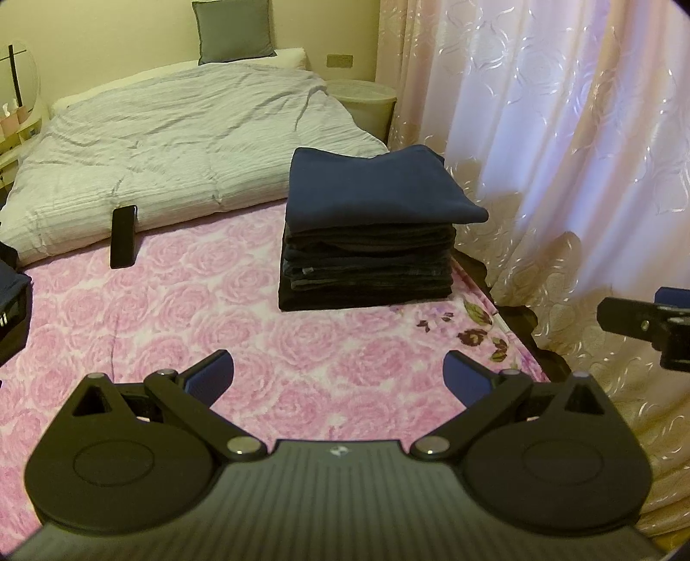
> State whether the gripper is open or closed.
The gripper is open.
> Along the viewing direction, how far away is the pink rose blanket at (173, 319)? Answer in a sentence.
The pink rose blanket at (173, 319) is at a depth of 0.616 m.
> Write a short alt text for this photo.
A stack of dark folded fabric sits on a pink rose-patterned surface in a bedroom, in front of a robot gripper.
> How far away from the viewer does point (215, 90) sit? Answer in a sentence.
Seen from the camera, point (215, 90) lies at a depth of 1.124 m.
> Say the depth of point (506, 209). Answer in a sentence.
Point (506, 209) has a depth from the camera of 1.205 m.
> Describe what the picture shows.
A gripper with two dark blue pads faces a neat pile of dark folded cloth on a pink floral cover, with a pale quilt, a grey cushion and shiny patterned curtains around it.
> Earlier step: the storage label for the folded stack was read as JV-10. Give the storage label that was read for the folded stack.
JV-10
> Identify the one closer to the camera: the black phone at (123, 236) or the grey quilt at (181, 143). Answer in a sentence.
Comparing the black phone at (123, 236) and the grey quilt at (181, 143), the smaller distance from the camera belongs to the black phone.
